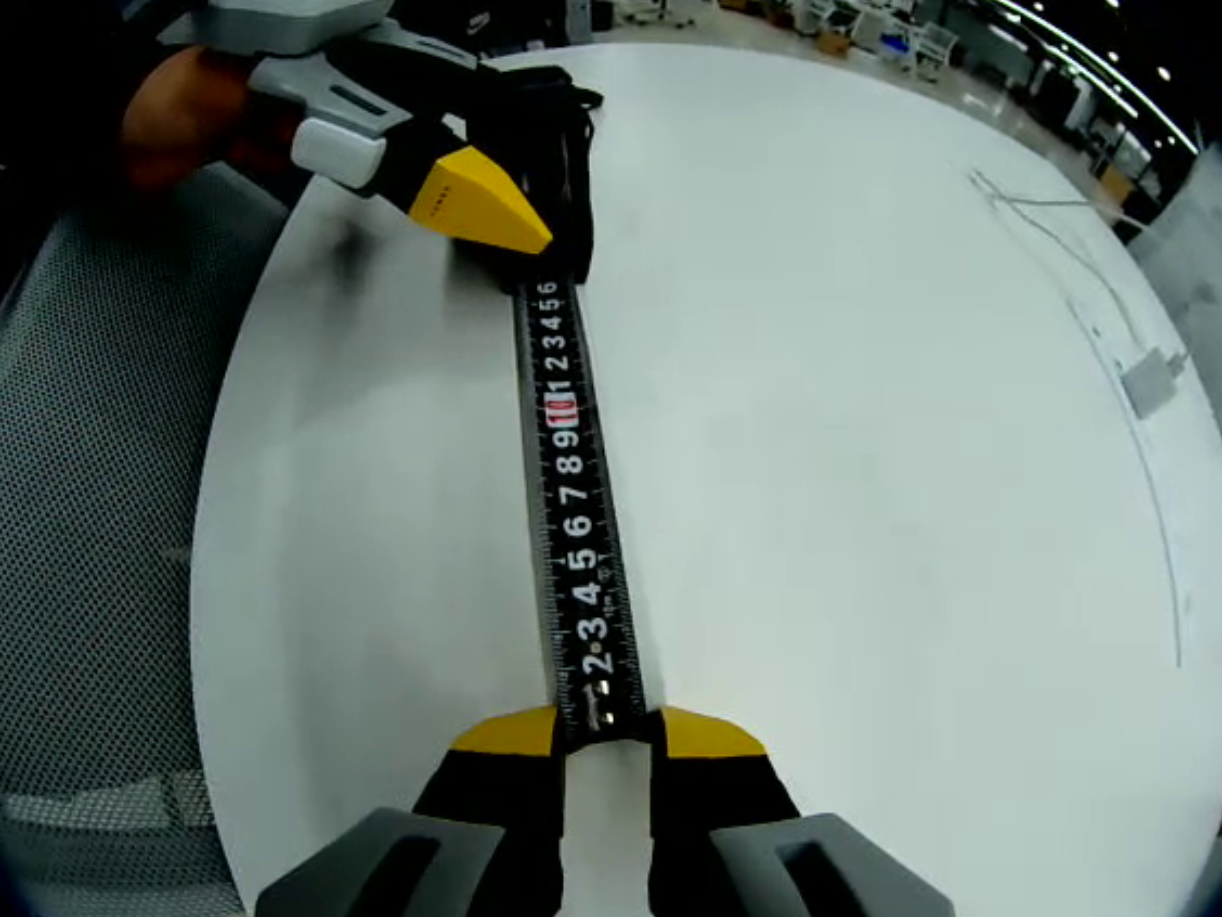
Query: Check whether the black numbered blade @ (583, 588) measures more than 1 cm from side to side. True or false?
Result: true
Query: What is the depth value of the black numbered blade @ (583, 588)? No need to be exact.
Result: It's 12 cm away.
